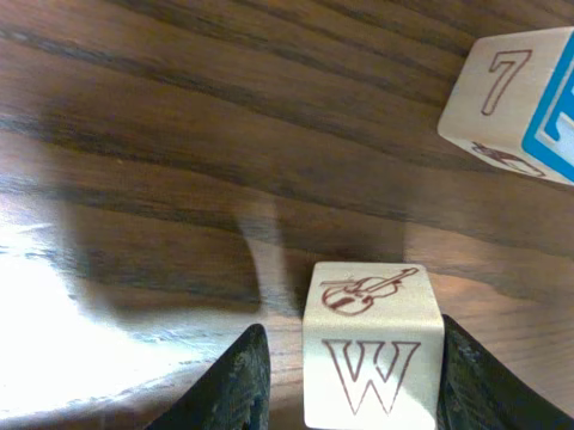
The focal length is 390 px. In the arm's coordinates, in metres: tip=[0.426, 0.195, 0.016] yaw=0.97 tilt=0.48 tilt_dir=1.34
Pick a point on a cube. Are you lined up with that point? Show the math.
Cube: pixel (539, 94)
Where the gripper would land: (340, 355)
Offset right in the image ≈ 0.045 m
Offset up in the image ≈ 0.062 m
Image right, in the arm's axes = (cos(yaw), sin(yaw)) = (cos(0.97), sin(0.97)) = (0.565, 0.825)
Image up, in the arm's axes = (-sin(yaw), cos(yaw)) = (-0.825, 0.565)
Move = offset right × image right + offset up × image up = 0.045 × (0.565, 0.825) + 0.062 × (-0.825, 0.565) = (-0.026, 0.072) m
Goal = tip + move = (0.426, 0.195) + (-0.026, 0.072) = (0.400, 0.267) m
Distance to move = √((-0.026)² + 0.072²) = 0.077 m
Lined up (within 0.02 m)? 0.077 ≥ 0.02, so no
